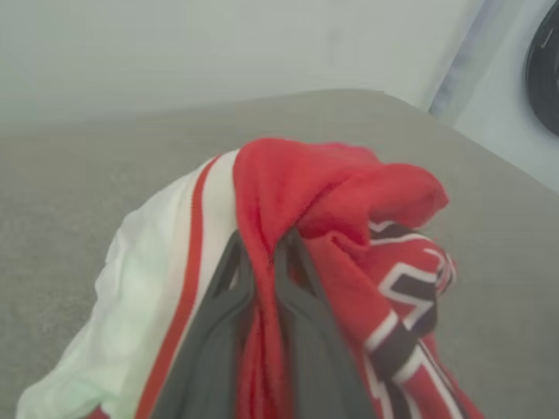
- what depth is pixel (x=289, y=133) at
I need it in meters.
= 0.399
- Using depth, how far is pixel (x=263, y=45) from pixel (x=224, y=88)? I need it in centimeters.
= 9.7
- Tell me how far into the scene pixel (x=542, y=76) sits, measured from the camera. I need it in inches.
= 34.4
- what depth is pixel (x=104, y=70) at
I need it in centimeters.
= 50.3
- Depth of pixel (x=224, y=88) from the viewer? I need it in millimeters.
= 641
